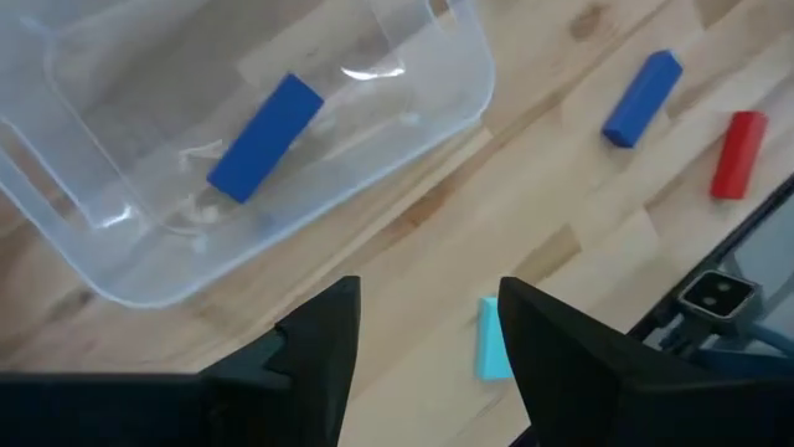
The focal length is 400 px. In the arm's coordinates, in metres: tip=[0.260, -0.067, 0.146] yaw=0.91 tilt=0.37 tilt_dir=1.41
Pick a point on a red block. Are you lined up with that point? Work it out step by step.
Red block: pixel (748, 123)
Going straight down, the gripper lands at: (334, 215)
Error right in the picture ≈ 0.363 m
Error up in the picture ≈ 0.067 m
Picture right, in the arm's axes = (cos(yaw), sin(yaw)) = (cos(0.91), sin(0.91)) = (0.614, 0.790)
Picture up, in the arm's axes = (-sin(yaw), cos(yaw)) = (-0.790, 0.614)
Move = error right · picture right + error up · picture up = 0.363 · (0.614, 0.790) + 0.067 · (-0.790, 0.614) = (0.170, 0.328) m
Target = tip + move = (0.260, -0.067) + (0.170, 0.328) = (0.430, 0.261) m
Distance to move = √(0.170² + 0.328²) = 0.369 m
Lined up (within 0.02 m)? 0.369 ≥ 0.02, so no
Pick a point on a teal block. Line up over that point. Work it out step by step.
Teal block: pixel (494, 370)
Going straight down, the gripper lands at: (334, 215)
Error right in the picture ≈ 0.124 m
Error up in the picture ≈ -0.132 m
Picture right, in the arm's axes = (cos(yaw), sin(yaw)) = (cos(0.91), sin(0.91)) = (0.614, 0.790)
Picture up, in the arm's axes = (-sin(yaw), cos(yaw)) = (-0.790, 0.614)
Move = error right · picture right + error up · picture up = 0.124 · (0.614, 0.790) + (-0.132) · (-0.790, 0.614) = (0.180, 0.017) m
Target = tip + move = (0.260, -0.067) + (0.180, 0.017) = (0.440, -0.050) m
Distance to move = √(0.180² + 0.017²) = 0.181 m
Lined up already (within 0.02 m)? 0.181 ≥ 0.02, so no
